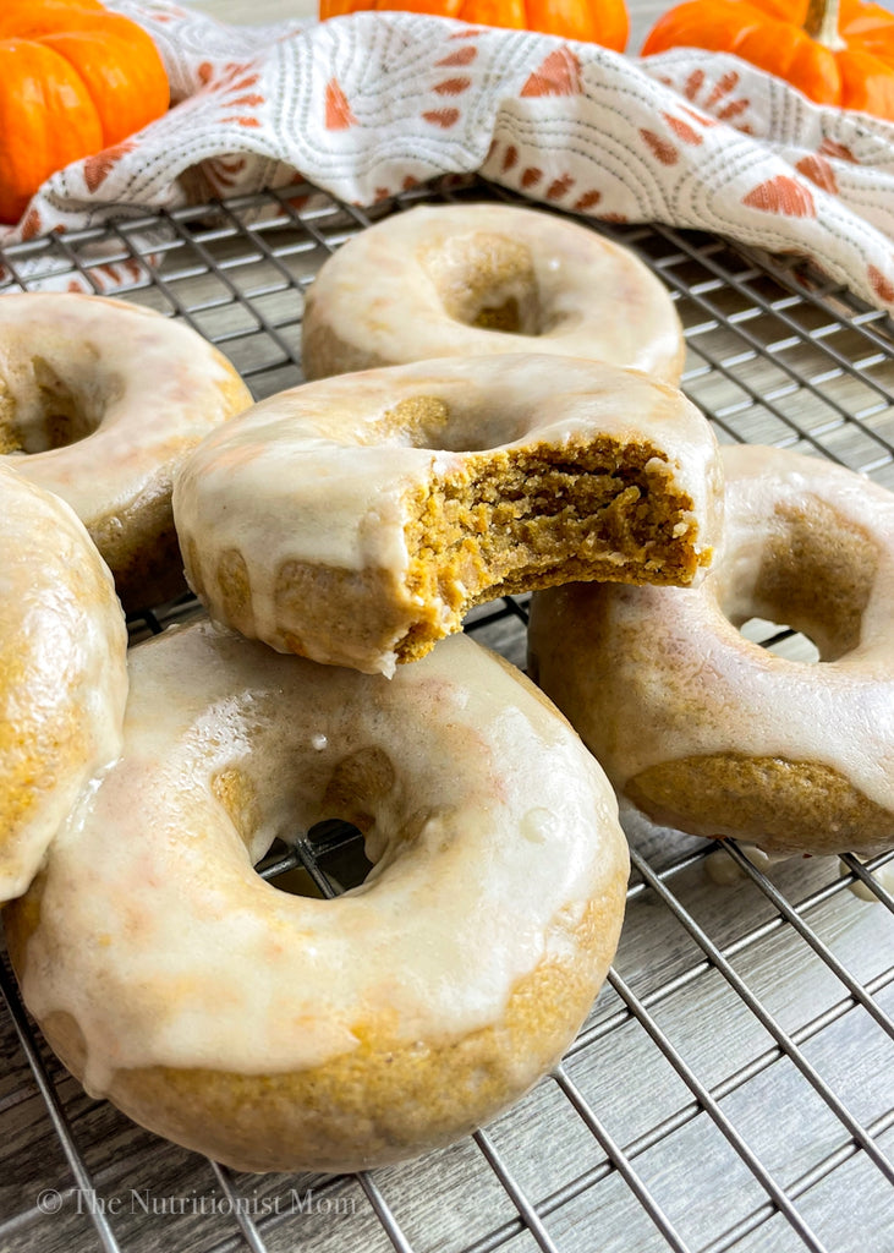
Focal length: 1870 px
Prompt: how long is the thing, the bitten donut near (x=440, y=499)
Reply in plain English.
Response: It's 7.7 cm long.

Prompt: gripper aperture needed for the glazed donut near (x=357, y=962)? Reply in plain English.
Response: About 7.8 cm across.

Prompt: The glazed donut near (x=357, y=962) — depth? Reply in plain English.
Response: Roughly 23.6 cm from the viewpoint.

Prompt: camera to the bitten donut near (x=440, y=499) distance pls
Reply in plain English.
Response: I'd say 25.7 cm.

